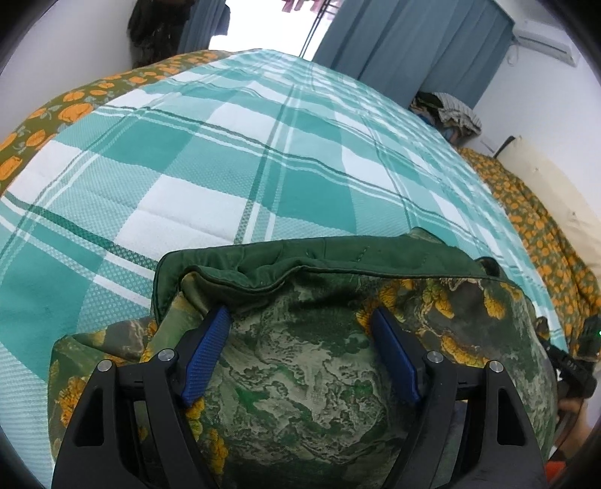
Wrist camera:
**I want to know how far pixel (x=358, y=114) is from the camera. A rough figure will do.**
about 417 millimeters

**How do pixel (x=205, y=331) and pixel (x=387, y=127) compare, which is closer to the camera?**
pixel (x=205, y=331)

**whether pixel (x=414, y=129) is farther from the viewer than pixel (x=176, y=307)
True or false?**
true

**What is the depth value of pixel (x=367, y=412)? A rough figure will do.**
about 79 millimeters

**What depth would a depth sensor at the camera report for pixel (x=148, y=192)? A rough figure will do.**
about 130 millimeters

